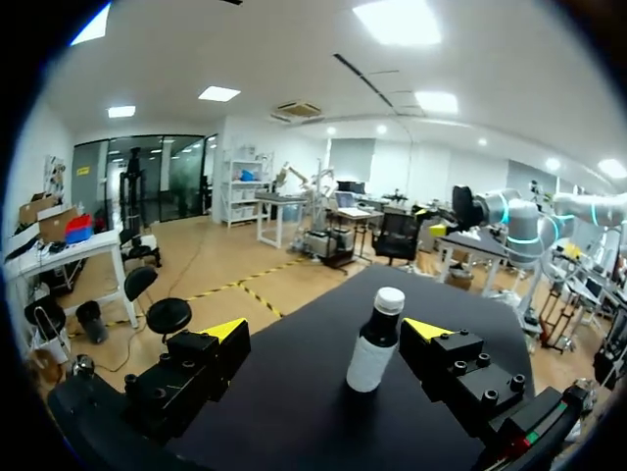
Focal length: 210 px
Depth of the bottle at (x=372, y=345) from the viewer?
0.3m
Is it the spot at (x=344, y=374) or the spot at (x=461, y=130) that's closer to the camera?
the spot at (x=344, y=374)
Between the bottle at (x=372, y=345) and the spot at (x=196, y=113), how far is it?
4.9m
